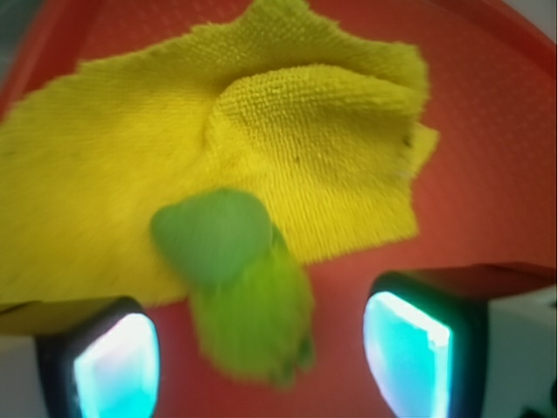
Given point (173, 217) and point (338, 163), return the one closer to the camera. point (173, 217)
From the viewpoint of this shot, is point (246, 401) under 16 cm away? Yes.
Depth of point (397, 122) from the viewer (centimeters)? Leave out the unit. 9.1
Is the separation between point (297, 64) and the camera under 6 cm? No.
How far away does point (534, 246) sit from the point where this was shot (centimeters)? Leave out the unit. 13.6
